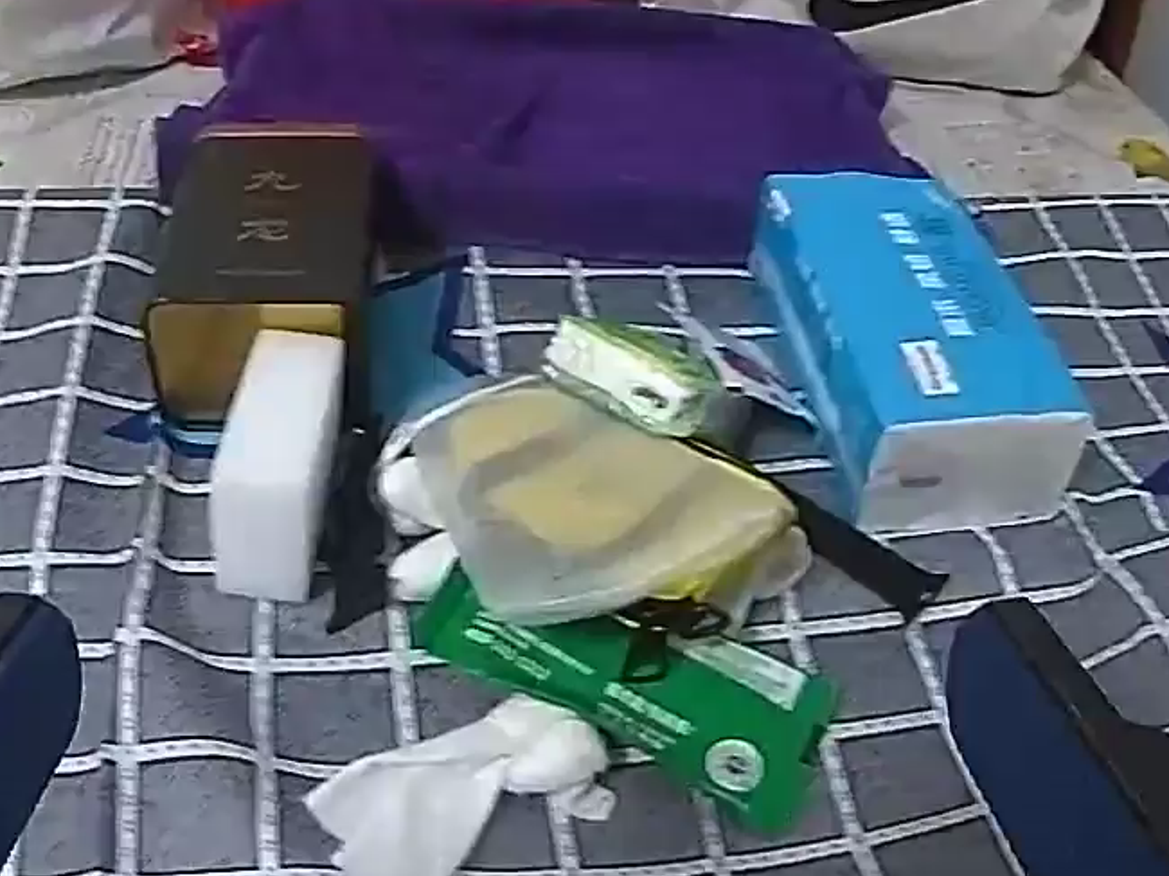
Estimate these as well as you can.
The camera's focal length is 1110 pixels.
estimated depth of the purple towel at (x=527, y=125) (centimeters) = 58.3
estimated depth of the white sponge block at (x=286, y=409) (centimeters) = 34.0
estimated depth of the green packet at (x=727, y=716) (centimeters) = 31.0
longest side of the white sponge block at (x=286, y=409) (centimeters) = 8.9
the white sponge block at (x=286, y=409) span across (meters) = 0.034
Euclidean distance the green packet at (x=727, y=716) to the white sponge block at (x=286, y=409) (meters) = 0.165
